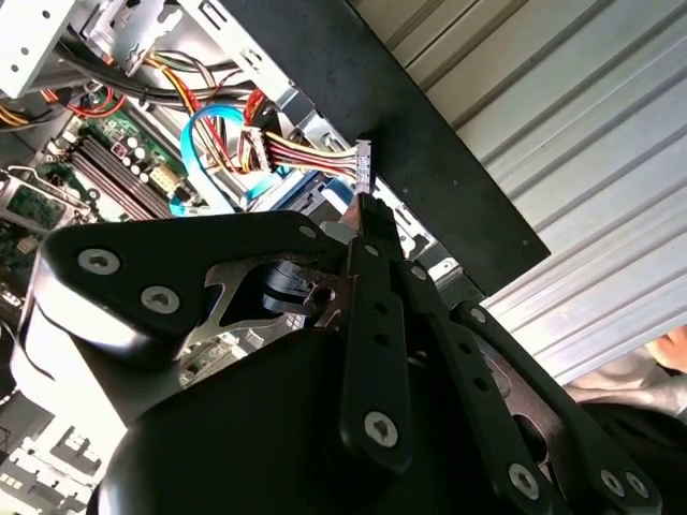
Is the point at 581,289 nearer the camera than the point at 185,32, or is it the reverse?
the point at 185,32
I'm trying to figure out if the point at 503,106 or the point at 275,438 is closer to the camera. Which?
the point at 275,438
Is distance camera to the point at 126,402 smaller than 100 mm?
yes
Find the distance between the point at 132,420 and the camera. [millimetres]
67 mm
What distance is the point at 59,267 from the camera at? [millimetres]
69 mm
